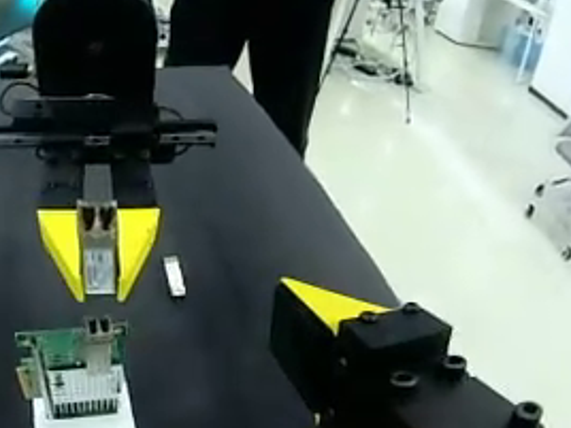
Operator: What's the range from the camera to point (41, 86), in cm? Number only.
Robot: 21.4
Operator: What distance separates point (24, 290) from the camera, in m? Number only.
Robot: 0.382
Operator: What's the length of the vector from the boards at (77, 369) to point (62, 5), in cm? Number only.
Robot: 21.5
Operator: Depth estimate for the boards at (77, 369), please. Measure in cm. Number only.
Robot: 24.8
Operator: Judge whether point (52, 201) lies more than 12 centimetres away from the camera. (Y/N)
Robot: Y
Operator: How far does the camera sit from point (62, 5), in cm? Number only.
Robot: 18.1
